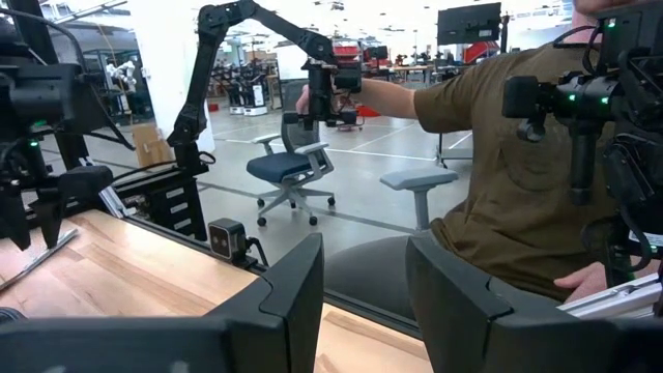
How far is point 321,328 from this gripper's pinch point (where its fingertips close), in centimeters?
24.9

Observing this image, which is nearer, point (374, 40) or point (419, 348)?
point (419, 348)

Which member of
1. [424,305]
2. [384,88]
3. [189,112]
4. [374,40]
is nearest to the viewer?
[424,305]

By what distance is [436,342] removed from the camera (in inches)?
3.23

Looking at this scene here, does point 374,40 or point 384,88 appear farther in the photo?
point 374,40

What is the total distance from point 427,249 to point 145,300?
0.40 metres

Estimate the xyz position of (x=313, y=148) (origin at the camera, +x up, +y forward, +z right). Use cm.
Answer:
(31.0, 254.9, -16.0)

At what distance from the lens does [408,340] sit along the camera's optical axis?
30.7 centimetres

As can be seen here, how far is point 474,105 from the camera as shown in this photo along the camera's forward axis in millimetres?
601

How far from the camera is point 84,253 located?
0.51 m

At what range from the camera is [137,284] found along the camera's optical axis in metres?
0.42

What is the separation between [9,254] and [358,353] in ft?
1.87

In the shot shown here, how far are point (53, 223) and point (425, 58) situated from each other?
449.4 centimetres

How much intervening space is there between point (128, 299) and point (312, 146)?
7.257 ft

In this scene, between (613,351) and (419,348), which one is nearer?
(613,351)

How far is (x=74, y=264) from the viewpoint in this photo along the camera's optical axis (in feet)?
1.56

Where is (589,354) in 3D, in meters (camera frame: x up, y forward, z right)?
(-0.019, 0.039, 0.030)

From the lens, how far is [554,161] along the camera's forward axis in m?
0.49

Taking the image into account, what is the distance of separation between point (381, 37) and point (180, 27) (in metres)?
2.38

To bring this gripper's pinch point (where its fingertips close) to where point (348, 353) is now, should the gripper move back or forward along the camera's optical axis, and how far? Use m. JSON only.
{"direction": "forward", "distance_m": 0.188}

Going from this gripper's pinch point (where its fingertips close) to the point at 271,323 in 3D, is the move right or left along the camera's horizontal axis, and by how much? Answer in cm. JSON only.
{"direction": "left", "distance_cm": 2.0}

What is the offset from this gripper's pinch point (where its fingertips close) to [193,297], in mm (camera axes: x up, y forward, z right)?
(-107, 280, -175)

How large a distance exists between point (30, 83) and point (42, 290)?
0.839 ft

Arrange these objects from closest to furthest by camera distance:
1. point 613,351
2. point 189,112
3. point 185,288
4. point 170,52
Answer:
point 613,351 → point 185,288 → point 189,112 → point 170,52

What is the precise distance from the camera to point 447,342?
0.250ft

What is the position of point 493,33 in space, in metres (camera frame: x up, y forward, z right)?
(1.415, 3.018, 1.445)

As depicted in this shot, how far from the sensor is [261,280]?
0.07 metres
